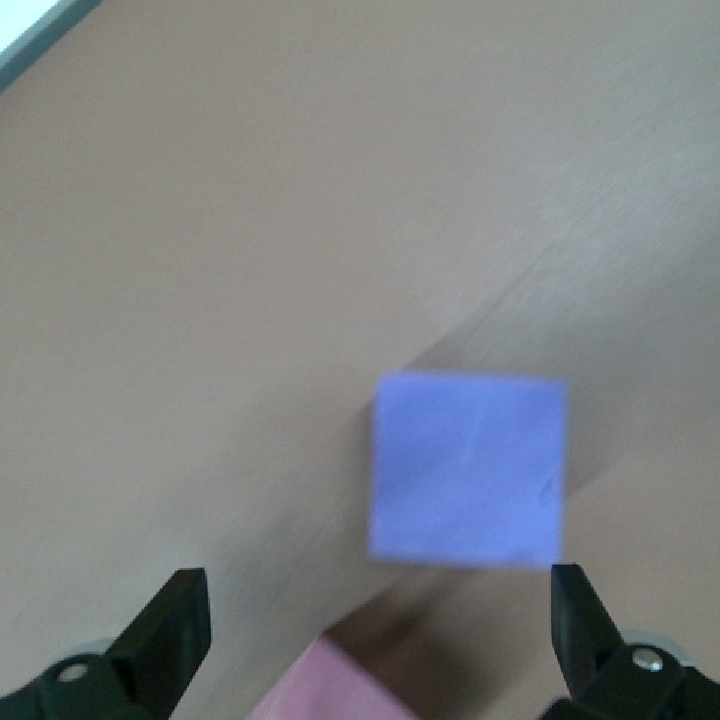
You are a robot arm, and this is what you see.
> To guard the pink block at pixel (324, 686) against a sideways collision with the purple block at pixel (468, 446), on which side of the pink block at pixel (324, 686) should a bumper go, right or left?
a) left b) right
b
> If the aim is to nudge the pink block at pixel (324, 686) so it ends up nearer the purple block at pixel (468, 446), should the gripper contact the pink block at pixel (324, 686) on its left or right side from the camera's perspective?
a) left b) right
a
